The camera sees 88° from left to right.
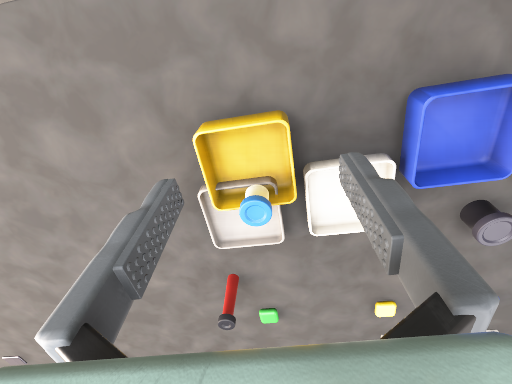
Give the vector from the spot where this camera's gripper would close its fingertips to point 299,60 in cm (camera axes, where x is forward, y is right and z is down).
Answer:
(10.5, 3.8, -11.2)

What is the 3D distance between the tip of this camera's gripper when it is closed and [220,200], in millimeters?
169

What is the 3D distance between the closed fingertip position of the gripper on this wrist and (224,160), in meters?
0.162

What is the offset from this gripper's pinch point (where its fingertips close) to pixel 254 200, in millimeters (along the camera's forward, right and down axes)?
(102, -2, 14)

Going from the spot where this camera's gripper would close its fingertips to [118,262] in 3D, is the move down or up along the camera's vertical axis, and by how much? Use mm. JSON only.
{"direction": "down", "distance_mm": 29}

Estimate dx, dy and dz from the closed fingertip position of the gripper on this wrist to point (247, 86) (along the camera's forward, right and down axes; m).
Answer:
(0.119, -0.009, -0.094)

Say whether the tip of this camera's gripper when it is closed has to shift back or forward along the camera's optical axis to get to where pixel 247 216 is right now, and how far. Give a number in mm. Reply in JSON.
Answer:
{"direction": "forward", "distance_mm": 113}

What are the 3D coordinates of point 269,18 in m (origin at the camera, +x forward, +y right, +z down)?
(0.224, 0.011, -0.146)

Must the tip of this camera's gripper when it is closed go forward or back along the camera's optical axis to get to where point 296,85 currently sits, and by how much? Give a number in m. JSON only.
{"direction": "forward", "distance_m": 0.116}

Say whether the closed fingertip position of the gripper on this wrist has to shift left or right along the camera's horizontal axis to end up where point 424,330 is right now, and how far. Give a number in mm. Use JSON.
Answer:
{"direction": "right", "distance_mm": 34}

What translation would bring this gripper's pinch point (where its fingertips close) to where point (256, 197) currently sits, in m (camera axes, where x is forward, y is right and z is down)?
(0.105, 0.000, 0.011)

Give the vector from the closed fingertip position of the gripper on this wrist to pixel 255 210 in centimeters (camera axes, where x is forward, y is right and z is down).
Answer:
(10.9, -0.1, 2.3)

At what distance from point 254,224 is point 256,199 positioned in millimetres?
27

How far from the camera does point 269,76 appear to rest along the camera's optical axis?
0.814ft

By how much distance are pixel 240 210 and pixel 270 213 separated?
0.027m

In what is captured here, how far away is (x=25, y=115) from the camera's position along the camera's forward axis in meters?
0.280

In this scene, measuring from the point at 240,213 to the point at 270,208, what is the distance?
28 mm

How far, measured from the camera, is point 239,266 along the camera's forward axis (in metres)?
0.384

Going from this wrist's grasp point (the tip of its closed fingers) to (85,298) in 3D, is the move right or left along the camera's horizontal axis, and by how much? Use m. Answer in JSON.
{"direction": "left", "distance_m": 0.048}

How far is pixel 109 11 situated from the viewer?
0.227 meters
